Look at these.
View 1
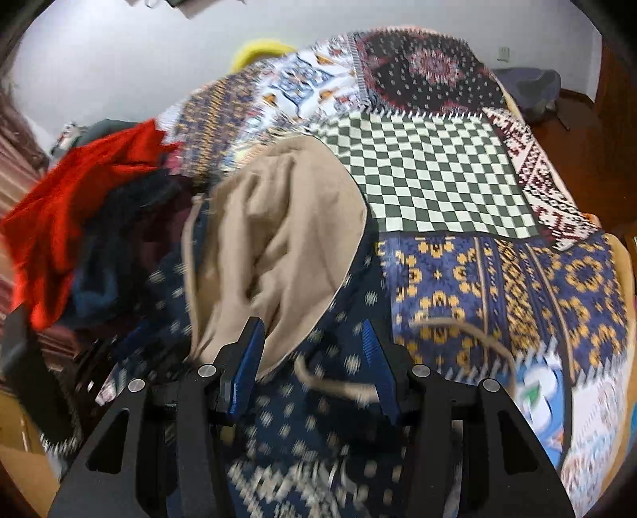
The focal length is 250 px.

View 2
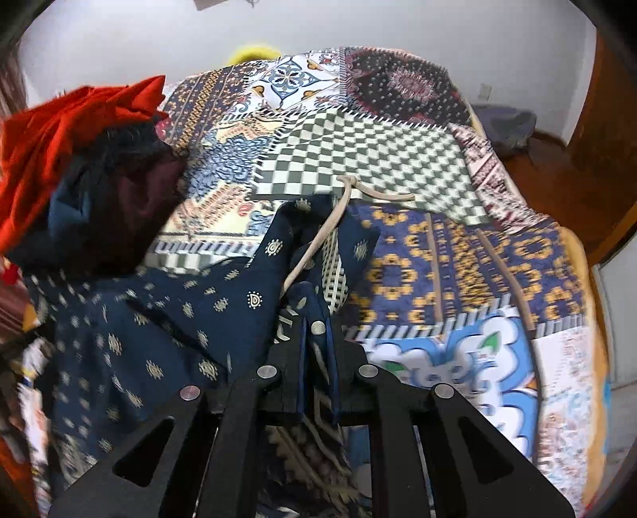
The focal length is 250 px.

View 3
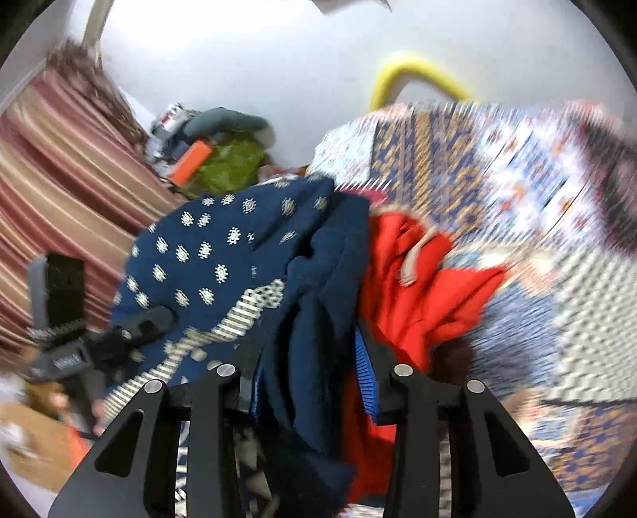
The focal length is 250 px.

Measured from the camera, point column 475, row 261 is 227 millimeters away.
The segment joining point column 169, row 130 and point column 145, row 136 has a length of 554 millimeters.
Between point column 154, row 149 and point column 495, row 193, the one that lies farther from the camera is point column 154, row 149.
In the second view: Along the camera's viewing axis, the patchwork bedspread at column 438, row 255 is 209 millimeters out.
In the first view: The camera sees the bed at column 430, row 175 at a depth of 237 millimeters.
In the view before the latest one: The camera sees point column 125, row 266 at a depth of 221 millimeters.
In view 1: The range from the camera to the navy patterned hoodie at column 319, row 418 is 148 millimeters.
